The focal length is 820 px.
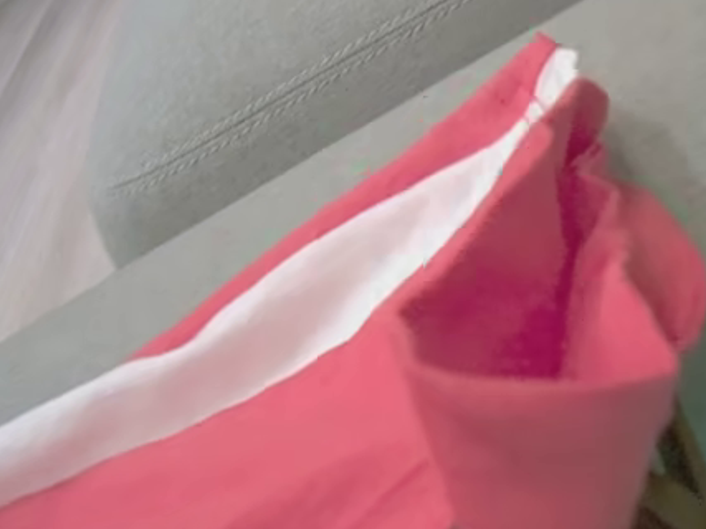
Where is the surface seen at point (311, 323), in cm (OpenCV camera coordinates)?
(-0.8, 1.2, 17.6)

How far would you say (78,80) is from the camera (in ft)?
6.067

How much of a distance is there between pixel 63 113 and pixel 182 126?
1.414 m

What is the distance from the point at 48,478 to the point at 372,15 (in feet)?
0.894

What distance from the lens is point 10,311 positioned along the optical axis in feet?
4.327

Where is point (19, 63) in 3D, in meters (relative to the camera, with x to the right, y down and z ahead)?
(-0.754, -0.467, 2.207)

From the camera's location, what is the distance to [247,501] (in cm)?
14.9

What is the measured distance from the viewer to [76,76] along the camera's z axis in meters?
1.876

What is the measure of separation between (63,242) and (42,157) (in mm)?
362

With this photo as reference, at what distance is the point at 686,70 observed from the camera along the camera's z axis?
0.566 feet

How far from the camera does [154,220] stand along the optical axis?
0.457 m

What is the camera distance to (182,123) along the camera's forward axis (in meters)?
0.445

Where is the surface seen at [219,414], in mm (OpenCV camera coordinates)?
(-26, 31, 180)

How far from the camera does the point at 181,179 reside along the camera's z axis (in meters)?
0.445

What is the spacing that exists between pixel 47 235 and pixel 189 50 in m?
1.025

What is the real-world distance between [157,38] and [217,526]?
39.5 centimetres

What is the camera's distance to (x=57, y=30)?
2196mm
